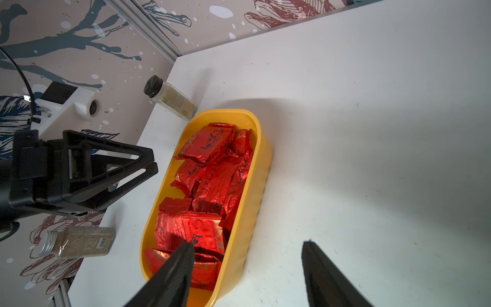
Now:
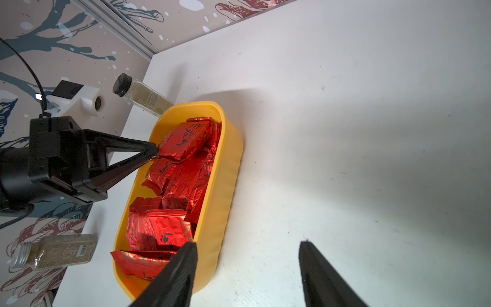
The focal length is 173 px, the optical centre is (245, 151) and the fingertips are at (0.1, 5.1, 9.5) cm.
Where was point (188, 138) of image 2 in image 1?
[212, 143]
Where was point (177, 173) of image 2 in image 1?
[208, 177]
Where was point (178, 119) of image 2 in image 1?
[204, 123]
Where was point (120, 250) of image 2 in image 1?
[153, 248]
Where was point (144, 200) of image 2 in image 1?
[173, 201]
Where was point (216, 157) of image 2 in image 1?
[251, 165]
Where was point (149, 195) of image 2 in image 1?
[178, 196]
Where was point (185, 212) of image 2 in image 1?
[219, 217]
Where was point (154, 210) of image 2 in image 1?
[188, 212]
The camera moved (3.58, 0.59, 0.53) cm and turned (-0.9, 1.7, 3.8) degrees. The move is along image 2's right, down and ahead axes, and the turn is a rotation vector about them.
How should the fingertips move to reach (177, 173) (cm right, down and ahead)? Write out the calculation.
In image 1: (208, 177)
Lens distortion: small
Corrected for the turn = (208, 177) rotated by (0.9, -1.7, -3.8) degrees = (204, 177)
Shift in x = 204 - 177 = 27 px
Pixels from centre = 204 - 245 = -41 px
Depth = (focal length * move right - pixels from centre * move ahead) / shift = (173 * 3.58 - (-41) * 0.53) / 27 = (619.34 - (-21.73)) / 27 = 641.07 / 27 = 23.7 cm
Right of the camera ≈ -9.4 cm
Down from the camera ≈ 2.8 cm
From the fingertips = (right, down, depth) - fingertips = (-9.4, 2.8, 23.7) - (0.1, 5.1, 9.5) = (-9.5, -2.3, 14.2) cm
Between the fingers? no
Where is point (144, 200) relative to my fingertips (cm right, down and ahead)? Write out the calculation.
In image 1: (173, 201)
Lens distortion: small
Corrected for the turn = (173, 201) rotated by (0.9, -1.7, -3.8) degrees = (171, 204)
Shift in x = 171 - 144 = 27 px
Pixels from centre = 171 - 245 = -74 px
Depth = (focal length * move right - pixels from centre * move ahead) / shift = (173 * 3.58 - (-74) * 0.53) / 27 = (619.34 - (-39.22)) / 27 = 658.56 / 27 = 24.4 cm
Right of the camera ≈ -14.3 cm
Down from the camera ≈ 6.5 cm
From the fingertips = (right, down, depth) - fingertips = (-14.3, 6.5, 24.4) - (0.1, 5.1, 9.5) = (-14.4, 1.4, 14.9) cm
Between the fingers? no
